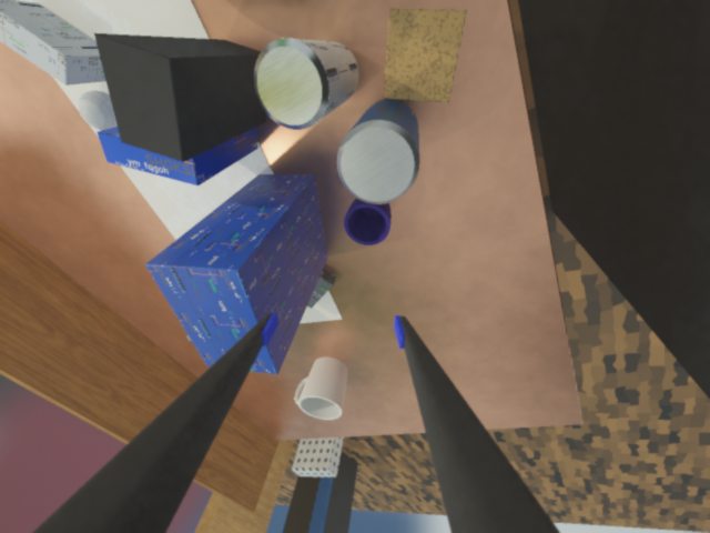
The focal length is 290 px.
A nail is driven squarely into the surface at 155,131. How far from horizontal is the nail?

About 90°

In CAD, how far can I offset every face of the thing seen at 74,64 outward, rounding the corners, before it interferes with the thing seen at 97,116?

About 0.8 centimetres

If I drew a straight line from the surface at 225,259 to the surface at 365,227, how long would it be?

About 19.2 centimetres

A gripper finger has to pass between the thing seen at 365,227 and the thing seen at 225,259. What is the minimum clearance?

About 4.4 centimetres

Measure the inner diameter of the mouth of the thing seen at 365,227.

About 4.5 centimetres

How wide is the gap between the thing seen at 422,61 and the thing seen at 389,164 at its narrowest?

About 0.5 centimetres

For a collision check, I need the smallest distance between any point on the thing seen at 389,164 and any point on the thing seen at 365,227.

About 2.8 centimetres

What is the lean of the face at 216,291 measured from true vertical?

About 90°

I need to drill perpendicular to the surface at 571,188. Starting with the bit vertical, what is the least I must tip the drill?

About 90°

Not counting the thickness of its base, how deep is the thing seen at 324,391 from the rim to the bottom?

About 8.0 centimetres

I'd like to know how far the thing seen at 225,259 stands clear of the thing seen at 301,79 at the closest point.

About 8.2 centimetres

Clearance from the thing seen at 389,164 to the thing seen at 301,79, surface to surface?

About 2.1 centimetres

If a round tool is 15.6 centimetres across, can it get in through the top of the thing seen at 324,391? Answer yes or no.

No

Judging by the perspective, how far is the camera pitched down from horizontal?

About 52°

